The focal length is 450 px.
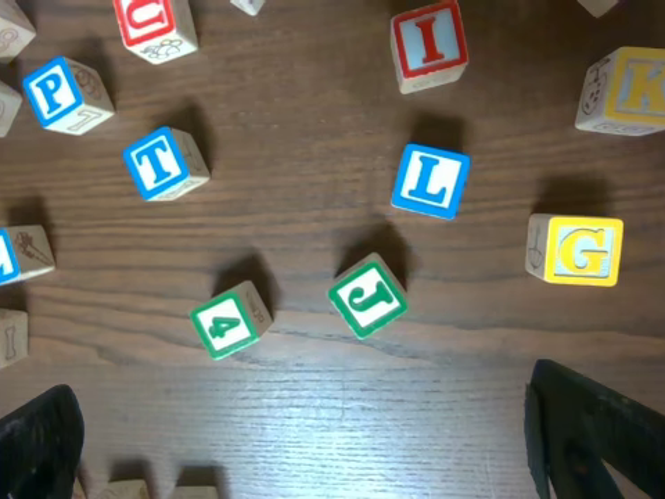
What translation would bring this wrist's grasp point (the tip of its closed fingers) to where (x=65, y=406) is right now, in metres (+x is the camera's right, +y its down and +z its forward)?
(-0.045, -0.003, -0.009)

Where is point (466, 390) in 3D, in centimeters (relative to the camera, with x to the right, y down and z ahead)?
(7.2, 7.7, 25.3)

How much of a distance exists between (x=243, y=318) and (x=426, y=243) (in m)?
0.105

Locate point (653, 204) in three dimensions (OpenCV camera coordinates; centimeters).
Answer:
(15.6, -2.2, 23.3)

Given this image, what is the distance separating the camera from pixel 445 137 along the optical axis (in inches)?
9.44

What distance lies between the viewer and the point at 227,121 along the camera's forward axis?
25.2cm

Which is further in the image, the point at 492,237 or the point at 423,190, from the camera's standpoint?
the point at 492,237

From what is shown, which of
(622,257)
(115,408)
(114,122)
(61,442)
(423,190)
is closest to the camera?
(61,442)

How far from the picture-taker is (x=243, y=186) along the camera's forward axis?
10.03 inches

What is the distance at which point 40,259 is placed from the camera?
26.3 cm

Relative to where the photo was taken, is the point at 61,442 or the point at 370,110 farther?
the point at 370,110

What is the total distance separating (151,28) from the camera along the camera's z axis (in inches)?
8.70

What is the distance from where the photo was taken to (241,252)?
0.259 meters

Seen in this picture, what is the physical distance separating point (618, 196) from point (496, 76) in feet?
0.277

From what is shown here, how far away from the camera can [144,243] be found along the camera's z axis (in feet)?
0.871

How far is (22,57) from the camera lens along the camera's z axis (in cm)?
26.1

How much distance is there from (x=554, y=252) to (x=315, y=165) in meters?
0.125

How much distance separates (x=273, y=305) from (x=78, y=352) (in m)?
0.138

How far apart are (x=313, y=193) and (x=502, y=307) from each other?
117mm

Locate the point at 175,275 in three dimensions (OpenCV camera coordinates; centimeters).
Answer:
(-9.6, 1.6, 26.6)

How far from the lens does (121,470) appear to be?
286 mm

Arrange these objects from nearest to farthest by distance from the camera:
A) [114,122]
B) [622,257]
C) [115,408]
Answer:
[622,257]
[114,122]
[115,408]

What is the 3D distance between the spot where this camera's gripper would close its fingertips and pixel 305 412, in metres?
0.182

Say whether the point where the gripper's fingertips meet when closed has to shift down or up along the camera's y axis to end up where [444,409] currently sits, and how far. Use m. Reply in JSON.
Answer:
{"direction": "down", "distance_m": 0.054}

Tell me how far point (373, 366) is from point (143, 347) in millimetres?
143

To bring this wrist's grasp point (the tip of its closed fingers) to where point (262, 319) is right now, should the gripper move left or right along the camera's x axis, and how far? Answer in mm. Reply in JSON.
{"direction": "left", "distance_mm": 30}

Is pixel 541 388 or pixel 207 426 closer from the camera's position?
pixel 541 388
